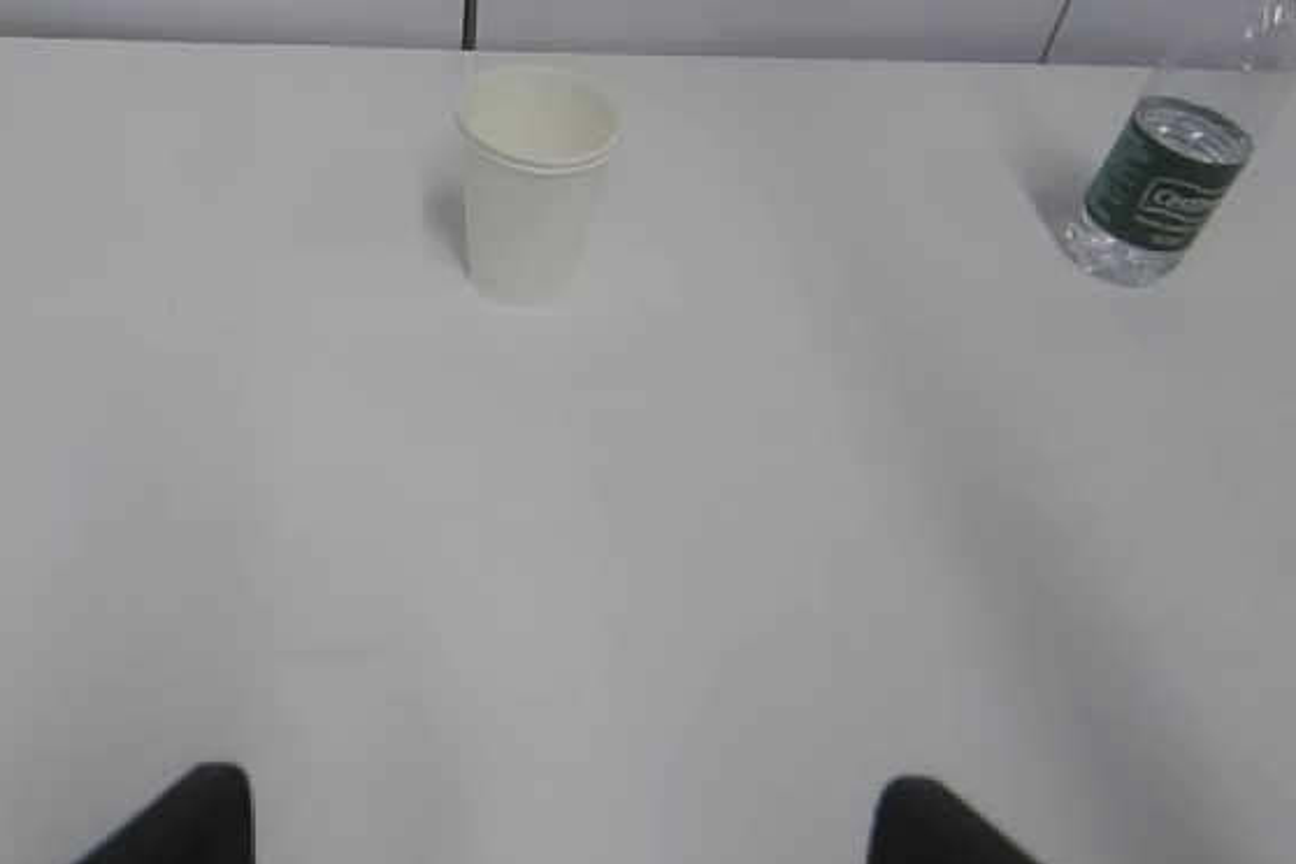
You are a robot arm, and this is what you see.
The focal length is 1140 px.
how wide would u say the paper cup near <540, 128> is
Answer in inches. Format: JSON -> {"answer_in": 2.3}
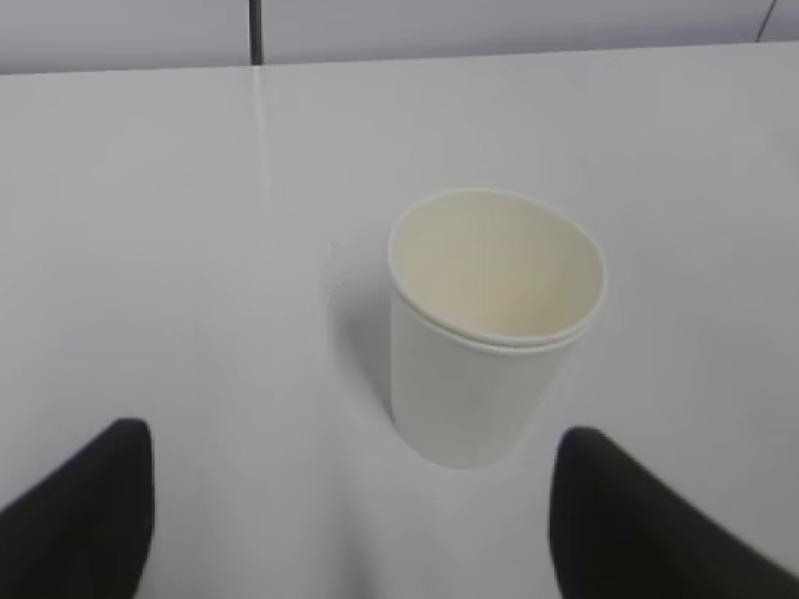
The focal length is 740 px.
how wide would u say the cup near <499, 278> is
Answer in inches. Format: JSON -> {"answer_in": 2.4}
